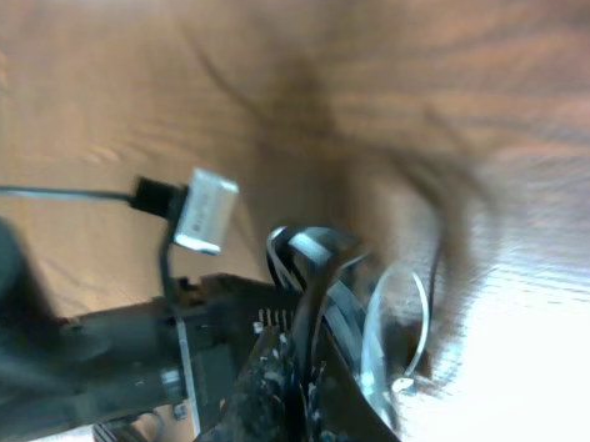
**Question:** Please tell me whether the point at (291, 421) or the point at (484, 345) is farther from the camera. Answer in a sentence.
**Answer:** The point at (484, 345) is further away.

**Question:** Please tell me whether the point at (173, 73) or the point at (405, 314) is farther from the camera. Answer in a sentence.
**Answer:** The point at (173, 73) is further away.

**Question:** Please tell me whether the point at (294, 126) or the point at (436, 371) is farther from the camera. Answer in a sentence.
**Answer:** The point at (294, 126) is further away.

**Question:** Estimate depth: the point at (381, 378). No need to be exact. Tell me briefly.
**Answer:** 25 centimeters from the camera.

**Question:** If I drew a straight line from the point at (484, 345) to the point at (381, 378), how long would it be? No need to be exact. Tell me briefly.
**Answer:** Just about 7 centimeters.

